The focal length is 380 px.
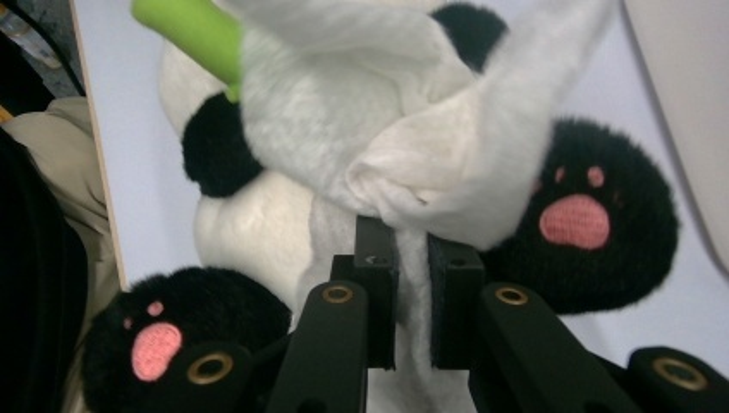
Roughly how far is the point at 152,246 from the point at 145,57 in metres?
0.13

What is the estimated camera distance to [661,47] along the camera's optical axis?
0.22 meters

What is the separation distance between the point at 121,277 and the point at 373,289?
194 millimetres

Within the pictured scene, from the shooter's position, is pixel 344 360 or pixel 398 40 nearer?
pixel 344 360

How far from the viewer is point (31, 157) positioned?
1.063 feet

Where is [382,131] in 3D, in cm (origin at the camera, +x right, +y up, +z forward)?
(0.5, 2.0, 9.9)

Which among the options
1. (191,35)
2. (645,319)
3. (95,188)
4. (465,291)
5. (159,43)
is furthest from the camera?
(95,188)

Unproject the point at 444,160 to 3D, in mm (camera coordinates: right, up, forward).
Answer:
(20, 11, 91)

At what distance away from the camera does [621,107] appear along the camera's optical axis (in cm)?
23.6

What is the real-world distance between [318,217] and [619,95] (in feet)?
0.76

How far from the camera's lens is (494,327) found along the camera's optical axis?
0.06 metres

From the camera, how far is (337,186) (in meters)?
0.10

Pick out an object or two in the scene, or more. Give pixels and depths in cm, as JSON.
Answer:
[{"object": "crumpled white wipe", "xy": [430, 172], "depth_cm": 9.1}, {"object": "green plush stalk", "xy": [189, 26], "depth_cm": 12.0}]

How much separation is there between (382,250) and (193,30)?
9.1cm

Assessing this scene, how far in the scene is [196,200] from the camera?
220 millimetres

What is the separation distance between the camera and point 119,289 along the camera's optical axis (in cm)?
33.2

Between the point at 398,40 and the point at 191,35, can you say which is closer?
the point at 398,40

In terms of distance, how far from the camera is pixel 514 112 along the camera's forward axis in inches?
3.30
